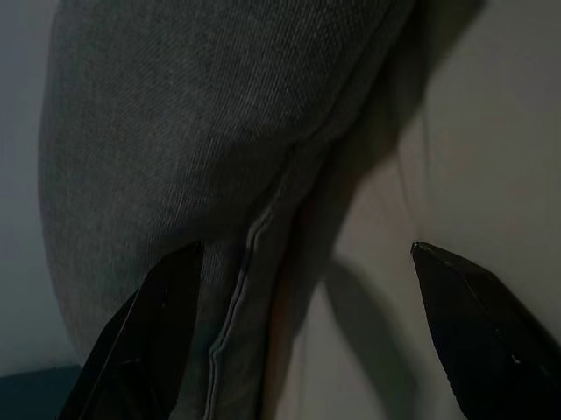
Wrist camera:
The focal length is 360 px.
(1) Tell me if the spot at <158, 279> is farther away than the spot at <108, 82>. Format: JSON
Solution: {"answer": false}
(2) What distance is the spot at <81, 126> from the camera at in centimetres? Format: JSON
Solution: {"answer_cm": 12.2}
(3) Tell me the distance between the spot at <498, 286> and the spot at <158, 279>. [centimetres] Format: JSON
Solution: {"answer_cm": 8.1}
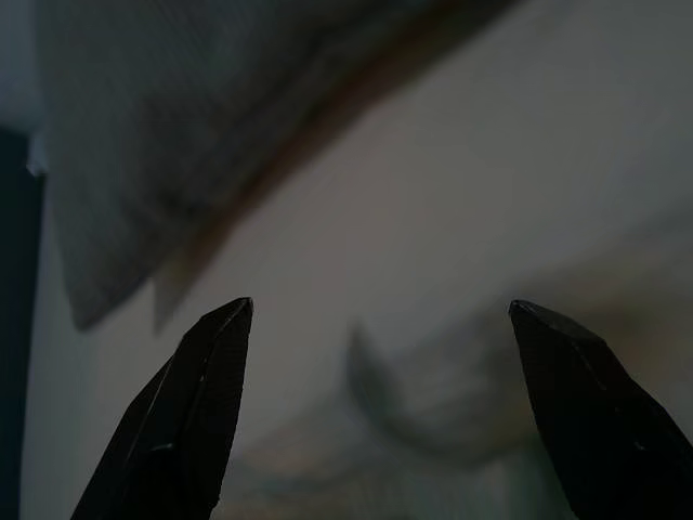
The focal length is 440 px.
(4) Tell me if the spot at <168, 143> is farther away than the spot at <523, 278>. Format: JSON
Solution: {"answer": true}
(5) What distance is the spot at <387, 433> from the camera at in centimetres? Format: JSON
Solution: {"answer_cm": 17.7}
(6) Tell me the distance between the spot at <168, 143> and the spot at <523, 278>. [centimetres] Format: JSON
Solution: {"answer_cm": 14.0}
